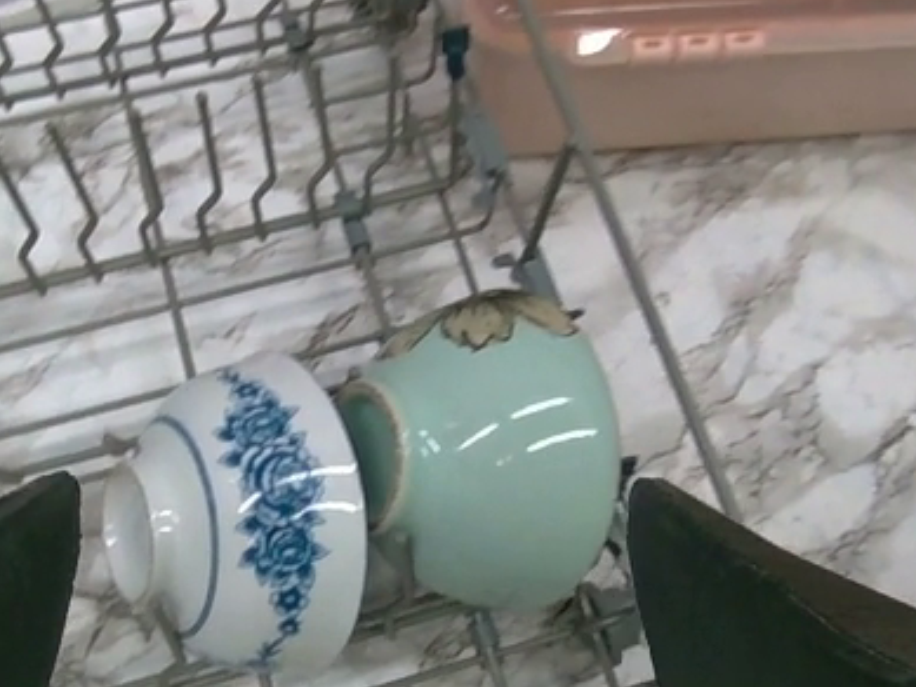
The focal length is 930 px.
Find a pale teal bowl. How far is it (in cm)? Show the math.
Pixel: (483, 412)
Edges: (447, 306), (533, 611)
Apparent size = √((533 - 447)² + (611 - 306)²) = 317 px
Real size ≈ 11.0 cm
Distance = focal length × real size / apparent size = 930 × 11.0 / 317 = 32.3 cm
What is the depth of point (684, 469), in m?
0.435
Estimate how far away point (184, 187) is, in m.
0.479
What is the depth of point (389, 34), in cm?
47.6
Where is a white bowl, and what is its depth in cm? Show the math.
Pixel: (236, 502)
Edges: (235, 365), (235, 667)
Apparent size = 667 - 365 = 302 px
Real size ≈ 10.0 cm
Distance = focal length × real size / apparent size = 930 × 10.0 / 302 = 30.8 cm
